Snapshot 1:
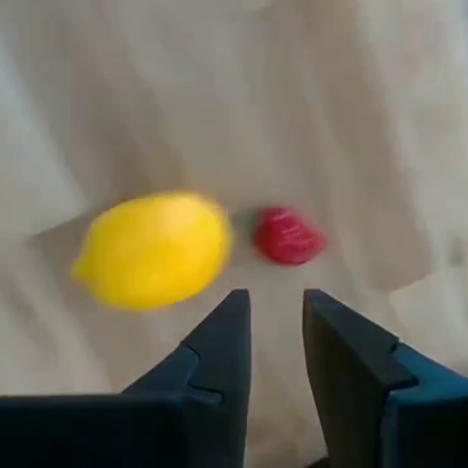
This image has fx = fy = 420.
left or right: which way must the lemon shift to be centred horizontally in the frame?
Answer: right
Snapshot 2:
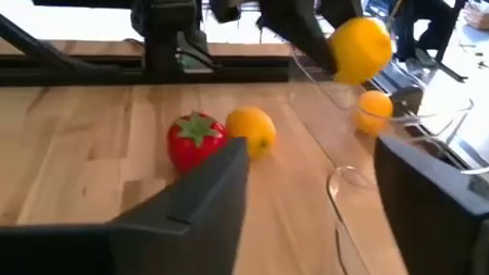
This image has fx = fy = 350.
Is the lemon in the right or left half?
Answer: right
